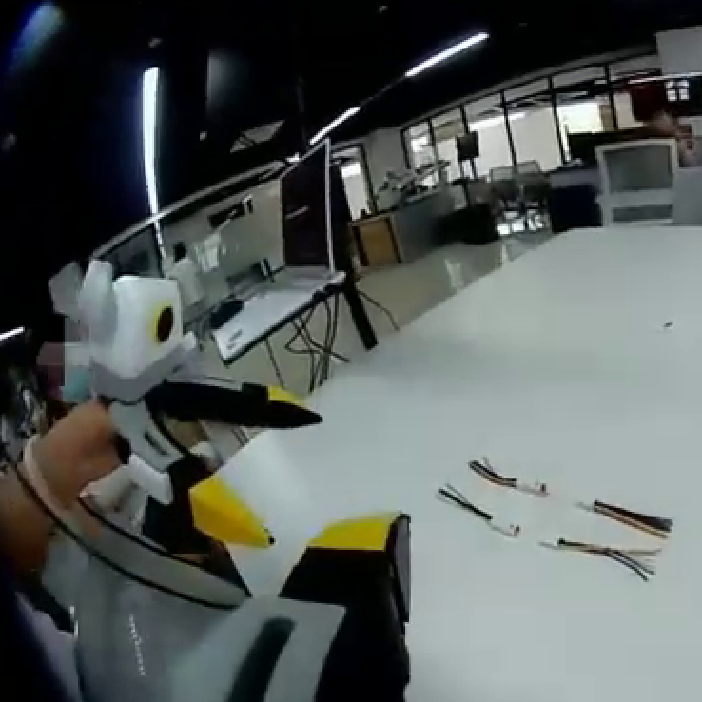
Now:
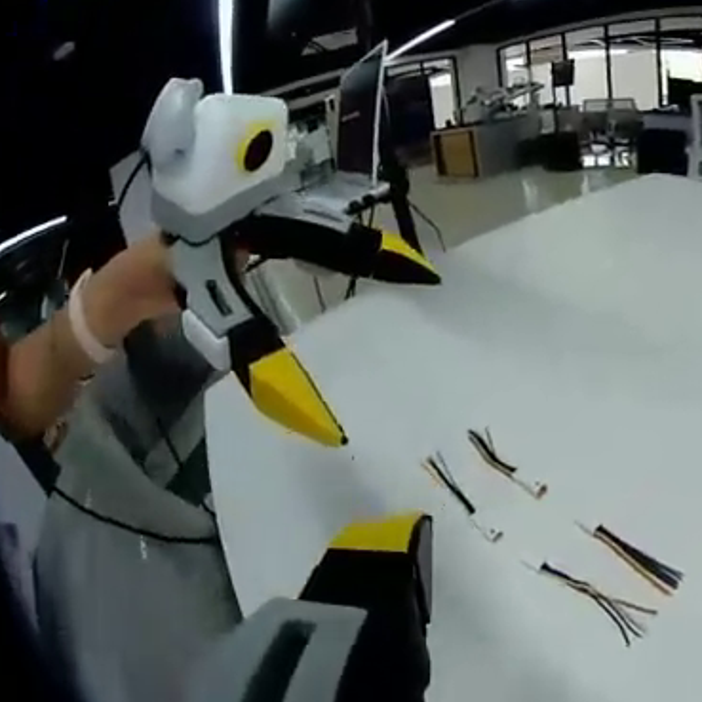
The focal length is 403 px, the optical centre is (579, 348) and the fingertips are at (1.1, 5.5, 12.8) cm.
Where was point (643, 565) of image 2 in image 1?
[640, 521]
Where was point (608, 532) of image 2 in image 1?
[604, 504]
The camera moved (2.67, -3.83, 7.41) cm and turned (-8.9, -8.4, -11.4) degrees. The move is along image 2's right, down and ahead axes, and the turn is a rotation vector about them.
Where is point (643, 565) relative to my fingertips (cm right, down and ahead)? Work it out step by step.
In image 1: (640, 521)
Lens distortion: too large to triangulate
Estimated depth ≈ 22.6 cm
Right of the camera ≈ 4.0 cm
Down from the camera ≈ 13.8 cm
Offset = (right, down, depth) - fingertips = (4.0, 13.8, 22.6) - (1.1, 5.5, 12.8) = (2.9, 8.3, 9.8) cm
If I closed now, would that point be between the fingertips? no
